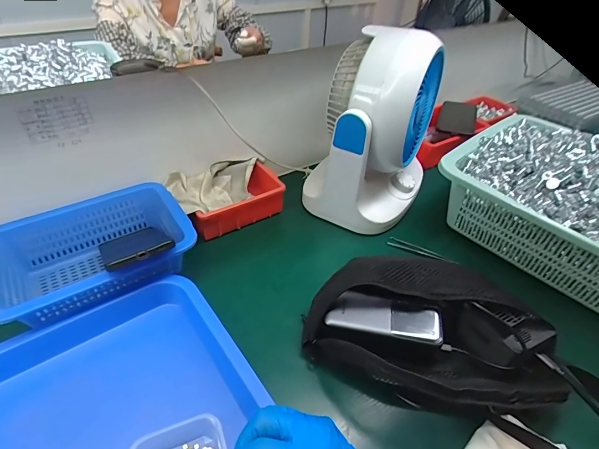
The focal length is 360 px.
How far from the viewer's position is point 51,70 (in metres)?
0.68

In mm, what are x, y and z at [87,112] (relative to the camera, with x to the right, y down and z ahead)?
(-262, -139, 449)

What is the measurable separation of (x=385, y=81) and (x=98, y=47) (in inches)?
29.20

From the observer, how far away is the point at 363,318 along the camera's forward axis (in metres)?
0.41

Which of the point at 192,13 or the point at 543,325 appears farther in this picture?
the point at 192,13

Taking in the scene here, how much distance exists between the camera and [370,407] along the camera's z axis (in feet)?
1.33

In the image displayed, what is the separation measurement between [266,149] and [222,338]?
43.8cm

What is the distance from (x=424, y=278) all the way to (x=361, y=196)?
17.7cm

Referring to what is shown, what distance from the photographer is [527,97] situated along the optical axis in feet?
3.66

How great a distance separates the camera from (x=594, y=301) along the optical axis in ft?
1.58

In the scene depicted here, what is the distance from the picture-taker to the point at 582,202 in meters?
0.48

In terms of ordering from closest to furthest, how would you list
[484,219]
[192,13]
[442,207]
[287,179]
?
[484,219], [442,207], [287,179], [192,13]

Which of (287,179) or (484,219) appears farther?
(287,179)

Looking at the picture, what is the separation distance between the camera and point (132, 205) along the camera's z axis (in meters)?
0.53

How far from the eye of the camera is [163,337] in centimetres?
45.0

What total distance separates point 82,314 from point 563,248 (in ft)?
1.99

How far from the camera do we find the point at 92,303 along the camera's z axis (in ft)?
1.40

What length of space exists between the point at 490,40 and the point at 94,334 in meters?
1.15

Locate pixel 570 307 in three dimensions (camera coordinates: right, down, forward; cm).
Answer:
(39.5, 12.1, 53.0)

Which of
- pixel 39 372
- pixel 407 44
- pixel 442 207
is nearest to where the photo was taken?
pixel 39 372

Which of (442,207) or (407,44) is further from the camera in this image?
(442,207)

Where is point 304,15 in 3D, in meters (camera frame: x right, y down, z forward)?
(0.033, -1.300, 2.257)

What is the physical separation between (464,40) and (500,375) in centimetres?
104.8
